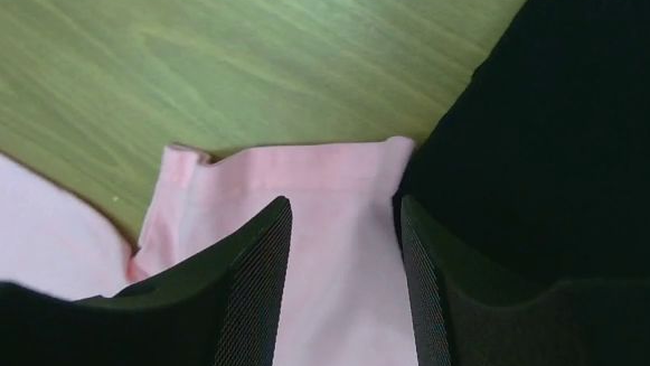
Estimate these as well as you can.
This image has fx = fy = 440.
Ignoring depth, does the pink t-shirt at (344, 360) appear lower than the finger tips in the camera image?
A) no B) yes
B

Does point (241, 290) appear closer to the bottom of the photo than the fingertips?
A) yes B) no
A

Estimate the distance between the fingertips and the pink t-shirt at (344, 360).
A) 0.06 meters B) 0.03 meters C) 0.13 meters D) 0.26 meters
C

